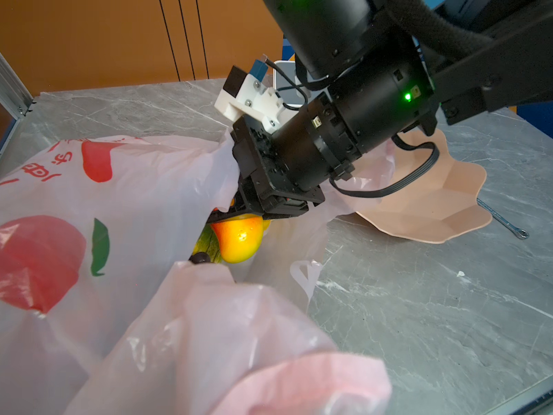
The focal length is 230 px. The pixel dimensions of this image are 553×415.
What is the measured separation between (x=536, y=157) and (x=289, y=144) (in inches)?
25.75

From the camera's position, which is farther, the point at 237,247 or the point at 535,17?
the point at 237,247

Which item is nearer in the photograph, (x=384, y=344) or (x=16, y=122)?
(x=384, y=344)

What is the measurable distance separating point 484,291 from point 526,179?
301 mm

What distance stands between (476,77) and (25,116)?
0.691 meters

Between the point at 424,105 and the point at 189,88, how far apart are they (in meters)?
0.559

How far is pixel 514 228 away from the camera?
14.97 inches

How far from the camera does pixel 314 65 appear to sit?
0.137 metres

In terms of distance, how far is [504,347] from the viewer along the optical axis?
278 millimetres

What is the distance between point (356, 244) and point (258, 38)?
1.754ft

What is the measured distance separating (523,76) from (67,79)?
74.7cm

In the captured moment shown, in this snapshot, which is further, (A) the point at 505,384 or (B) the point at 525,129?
(B) the point at 525,129

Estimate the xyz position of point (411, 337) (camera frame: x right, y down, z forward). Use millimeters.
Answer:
(162, 146, 278)

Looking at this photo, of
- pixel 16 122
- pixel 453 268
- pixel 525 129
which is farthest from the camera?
pixel 525 129

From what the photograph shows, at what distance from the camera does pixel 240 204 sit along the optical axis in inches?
7.55

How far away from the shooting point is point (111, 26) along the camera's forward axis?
483mm

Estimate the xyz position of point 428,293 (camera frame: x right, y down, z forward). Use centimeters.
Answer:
(20.4, 10.7, 30.9)

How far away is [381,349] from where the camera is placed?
0.269m

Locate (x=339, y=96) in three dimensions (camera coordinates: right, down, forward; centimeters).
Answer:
(4.1, -6.7, 14.7)

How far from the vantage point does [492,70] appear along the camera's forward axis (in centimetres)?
10.6

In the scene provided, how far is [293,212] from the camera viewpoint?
18.4 centimetres

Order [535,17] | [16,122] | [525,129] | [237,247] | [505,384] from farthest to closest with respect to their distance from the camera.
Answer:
[525,129] → [16,122] → [505,384] → [237,247] → [535,17]

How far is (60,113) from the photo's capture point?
0.471m
